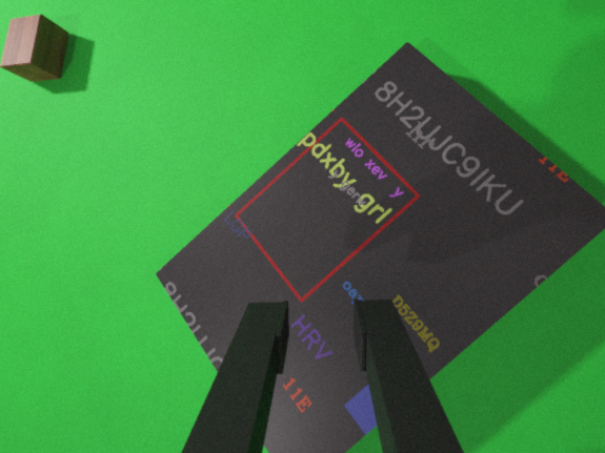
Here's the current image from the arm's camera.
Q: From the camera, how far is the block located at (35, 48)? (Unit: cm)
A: 21.9
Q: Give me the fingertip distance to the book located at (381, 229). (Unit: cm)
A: 5.5
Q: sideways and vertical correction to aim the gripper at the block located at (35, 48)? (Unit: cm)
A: 20.1 left; 12.7 up
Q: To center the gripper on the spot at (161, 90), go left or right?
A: left
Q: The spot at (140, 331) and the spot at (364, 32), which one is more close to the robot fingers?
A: spot at (140, 331)
